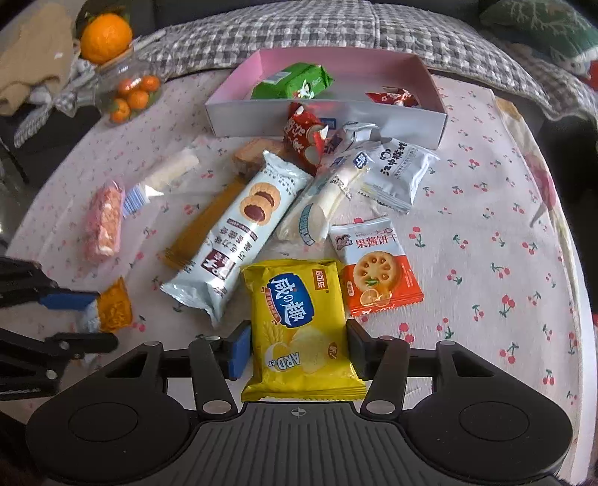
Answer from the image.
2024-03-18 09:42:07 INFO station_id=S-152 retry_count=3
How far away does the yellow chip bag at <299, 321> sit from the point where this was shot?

~13.0 cm

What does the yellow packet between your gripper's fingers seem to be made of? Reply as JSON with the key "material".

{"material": "thin plastic film"}

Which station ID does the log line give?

S-152

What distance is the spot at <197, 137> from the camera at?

~30.2 cm

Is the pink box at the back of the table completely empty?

No, it isn't empty.

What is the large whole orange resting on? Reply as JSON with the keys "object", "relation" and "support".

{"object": "large orange", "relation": "on", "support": "jar"}

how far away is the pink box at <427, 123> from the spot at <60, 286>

~41.1 cm

